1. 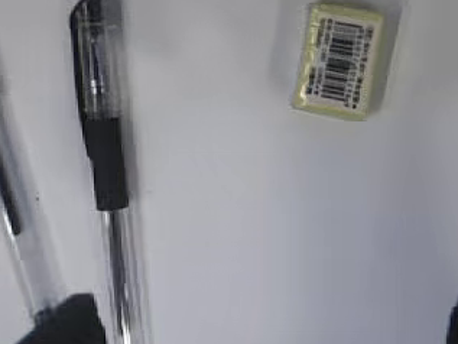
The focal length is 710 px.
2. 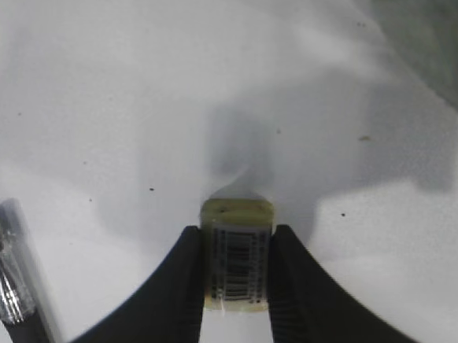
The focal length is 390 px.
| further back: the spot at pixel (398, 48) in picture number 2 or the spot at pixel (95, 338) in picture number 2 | The spot at pixel (398, 48) in picture number 2. |
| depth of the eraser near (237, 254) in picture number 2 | 11.1 cm. |
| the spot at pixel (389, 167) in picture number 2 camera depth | 11.1 cm. |
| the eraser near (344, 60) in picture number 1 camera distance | 20.0 cm. |
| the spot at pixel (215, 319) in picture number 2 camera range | 13.4 cm. |
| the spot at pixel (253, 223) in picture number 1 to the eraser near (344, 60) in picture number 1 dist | 6.1 cm. |
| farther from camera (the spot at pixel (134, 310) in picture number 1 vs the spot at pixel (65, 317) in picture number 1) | The spot at pixel (134, 310) in picture number 1. |
